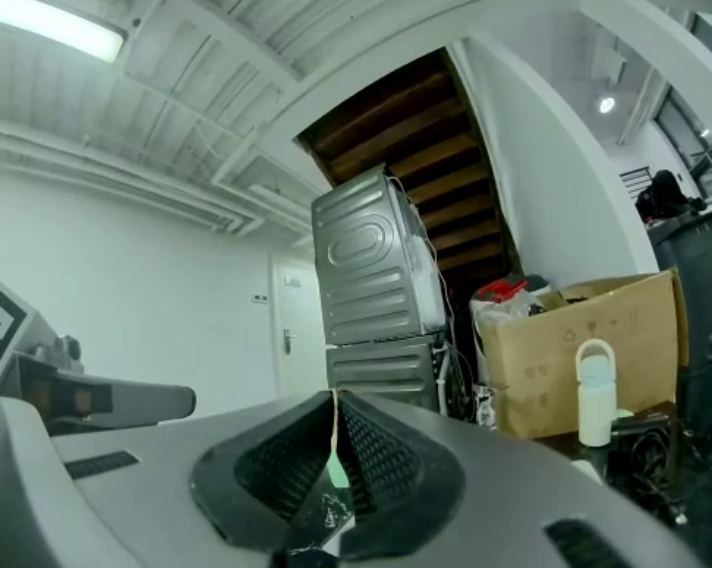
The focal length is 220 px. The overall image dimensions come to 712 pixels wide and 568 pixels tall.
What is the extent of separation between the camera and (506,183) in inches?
67.55

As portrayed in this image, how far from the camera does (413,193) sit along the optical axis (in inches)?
72.53

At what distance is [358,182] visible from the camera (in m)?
1.079

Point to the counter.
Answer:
[314, 562]

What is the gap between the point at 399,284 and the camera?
2.982 feet

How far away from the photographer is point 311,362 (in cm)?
285.5

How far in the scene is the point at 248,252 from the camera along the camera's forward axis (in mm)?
2406

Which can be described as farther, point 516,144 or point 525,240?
point 525,240

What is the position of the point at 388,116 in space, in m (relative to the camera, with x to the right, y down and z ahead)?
(0.264, -1.243, 1.408)

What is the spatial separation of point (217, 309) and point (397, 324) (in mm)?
1885

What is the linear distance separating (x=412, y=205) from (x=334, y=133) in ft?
2.816

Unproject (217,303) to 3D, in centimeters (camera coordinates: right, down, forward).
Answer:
(-138.2, 20.5, 197.2)

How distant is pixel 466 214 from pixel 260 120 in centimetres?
181.8

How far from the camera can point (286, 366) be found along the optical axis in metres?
2.496

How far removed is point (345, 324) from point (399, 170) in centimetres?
137.1

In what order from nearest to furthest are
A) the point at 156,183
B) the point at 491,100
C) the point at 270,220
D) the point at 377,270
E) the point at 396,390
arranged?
the point at 396,390 < the point at 377,270 < the point at 491,100 < the point at 156,183 < the point at 270,220

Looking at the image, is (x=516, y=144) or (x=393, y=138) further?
(x=393, y=138)

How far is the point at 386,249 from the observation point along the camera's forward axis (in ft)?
3.144
